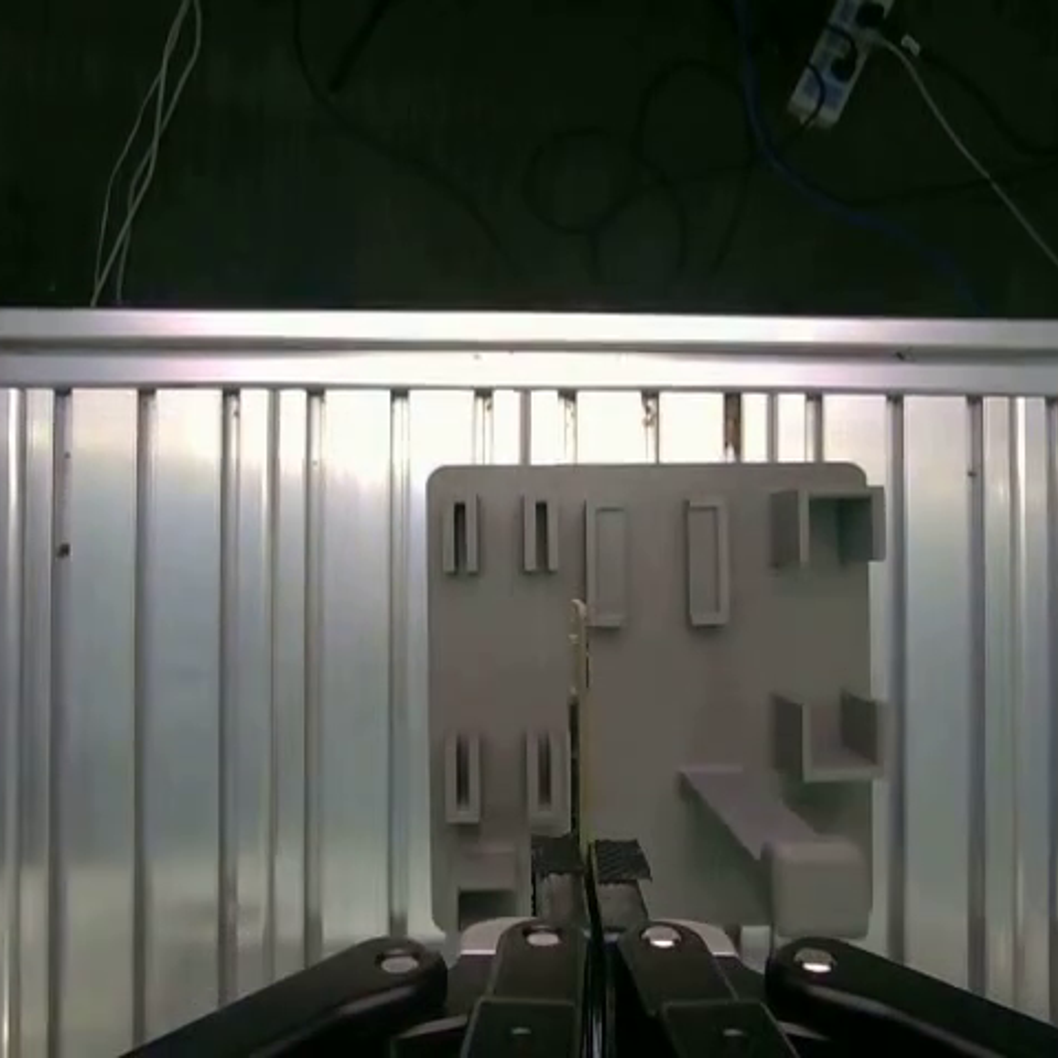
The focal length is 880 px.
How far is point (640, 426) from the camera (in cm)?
41.9
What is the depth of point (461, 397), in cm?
41.7
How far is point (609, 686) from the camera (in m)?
0.406
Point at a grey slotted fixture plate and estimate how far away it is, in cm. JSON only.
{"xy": [735, 737], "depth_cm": 40.8}
